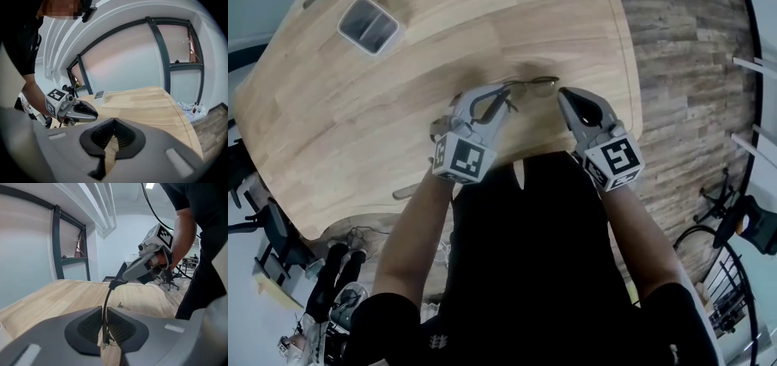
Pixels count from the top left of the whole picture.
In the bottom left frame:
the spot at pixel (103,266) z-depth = 250.8 centimetres.
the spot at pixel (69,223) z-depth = 98.2 centimetres.
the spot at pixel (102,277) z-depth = 230.9 centimetres.
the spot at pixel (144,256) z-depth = 17.2 centimetres.
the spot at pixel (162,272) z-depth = 17.7 centimetres.
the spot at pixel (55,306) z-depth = 18.8 centimetres.
